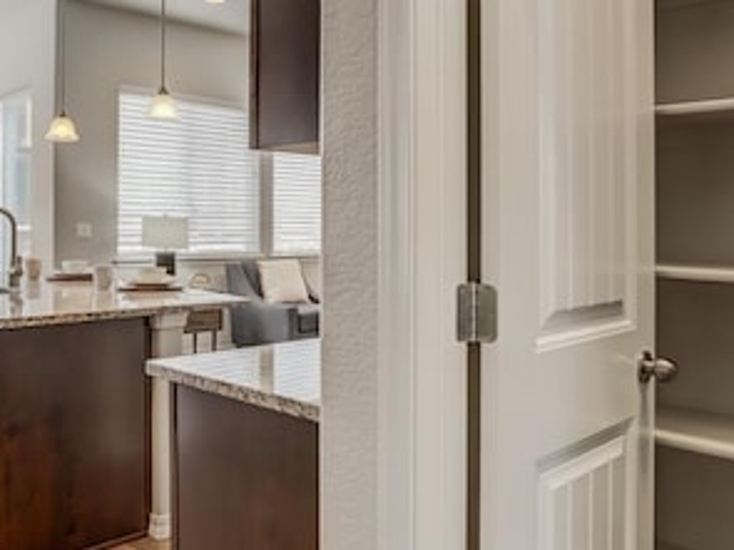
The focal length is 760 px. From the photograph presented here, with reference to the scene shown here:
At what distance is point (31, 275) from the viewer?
12.0 ft

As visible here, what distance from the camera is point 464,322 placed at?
1.17m

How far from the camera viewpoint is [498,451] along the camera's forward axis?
1185mm

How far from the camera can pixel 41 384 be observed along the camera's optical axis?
2645mm

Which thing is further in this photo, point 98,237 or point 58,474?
point 98,237

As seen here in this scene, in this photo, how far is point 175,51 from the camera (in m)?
6.47

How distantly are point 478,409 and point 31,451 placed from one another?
2005mm

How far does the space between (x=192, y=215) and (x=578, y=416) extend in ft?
18.8

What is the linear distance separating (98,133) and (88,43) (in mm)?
713

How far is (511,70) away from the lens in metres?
1.16

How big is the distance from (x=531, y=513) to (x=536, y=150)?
1.92 ft

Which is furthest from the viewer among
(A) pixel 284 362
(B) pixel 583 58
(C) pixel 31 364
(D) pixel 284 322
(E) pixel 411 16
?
(D) pixel 284 322

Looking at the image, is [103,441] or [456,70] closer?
[456,70]

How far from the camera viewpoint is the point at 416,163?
3.60ft

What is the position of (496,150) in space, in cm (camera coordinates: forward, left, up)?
(115, -19, 19)

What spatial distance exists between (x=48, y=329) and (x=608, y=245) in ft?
6.60

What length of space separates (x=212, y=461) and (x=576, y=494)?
727 millimetres

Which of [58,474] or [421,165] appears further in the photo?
[58,474]

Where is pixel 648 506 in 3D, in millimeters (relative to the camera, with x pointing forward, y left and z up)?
(1651, -588, -482)

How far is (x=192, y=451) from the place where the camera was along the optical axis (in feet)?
5.43

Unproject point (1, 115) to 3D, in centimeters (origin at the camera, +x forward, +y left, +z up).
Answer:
(647, 322, 140)

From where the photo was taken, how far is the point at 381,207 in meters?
1.12

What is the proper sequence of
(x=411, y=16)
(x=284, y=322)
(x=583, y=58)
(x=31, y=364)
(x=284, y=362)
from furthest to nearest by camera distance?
(x=284, y=322)
(x=31, y=364)
(x=284, y=362)
(x=583, y=58)
(x=411, y=16)
